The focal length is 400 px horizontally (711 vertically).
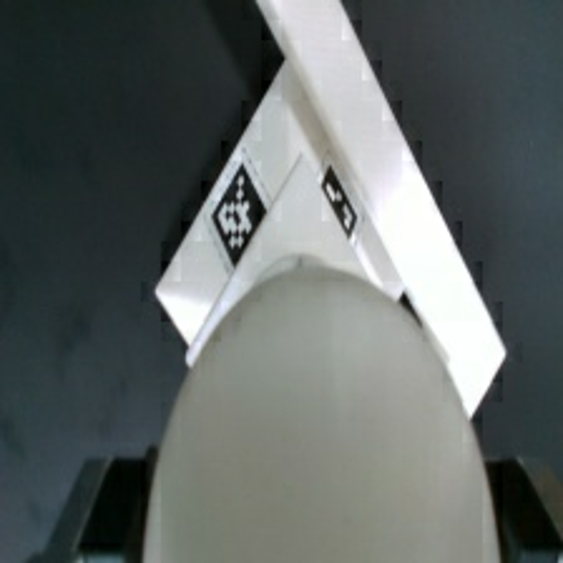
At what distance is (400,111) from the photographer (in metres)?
0.196

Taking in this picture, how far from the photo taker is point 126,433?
7.89 inches

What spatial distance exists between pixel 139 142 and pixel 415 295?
13.2 centimetres

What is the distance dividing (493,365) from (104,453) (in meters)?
0.190

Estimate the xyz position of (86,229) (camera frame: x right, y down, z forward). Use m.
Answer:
(-0.093, -0.012, 0.187)

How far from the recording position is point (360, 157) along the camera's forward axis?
0.167m

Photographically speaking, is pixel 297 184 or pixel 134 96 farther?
pixel 134 96

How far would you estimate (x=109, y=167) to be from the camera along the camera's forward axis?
7.29 inches

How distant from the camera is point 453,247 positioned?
0.176 metres

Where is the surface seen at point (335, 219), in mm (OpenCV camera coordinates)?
(17, -11, 135)

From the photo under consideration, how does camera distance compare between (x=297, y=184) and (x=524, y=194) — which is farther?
(x=524, y=194)

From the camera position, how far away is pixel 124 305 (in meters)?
0.193

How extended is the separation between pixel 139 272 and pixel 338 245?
0.105 m

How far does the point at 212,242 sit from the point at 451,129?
12.2cm

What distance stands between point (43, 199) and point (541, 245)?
25.0 cm

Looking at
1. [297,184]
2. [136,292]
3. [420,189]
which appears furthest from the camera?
[136,292]

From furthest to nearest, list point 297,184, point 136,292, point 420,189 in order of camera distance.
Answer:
point 136,292, point 420,189, point 297,184

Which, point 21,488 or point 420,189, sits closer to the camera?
point 420,189

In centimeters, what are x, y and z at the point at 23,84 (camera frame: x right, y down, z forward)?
(-11.7, -4.8, 17.7)

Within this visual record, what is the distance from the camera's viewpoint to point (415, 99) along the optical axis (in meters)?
0.196

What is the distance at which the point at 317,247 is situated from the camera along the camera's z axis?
0.443 ft

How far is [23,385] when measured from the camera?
0.193 metres

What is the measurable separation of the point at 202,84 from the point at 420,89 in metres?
0.106
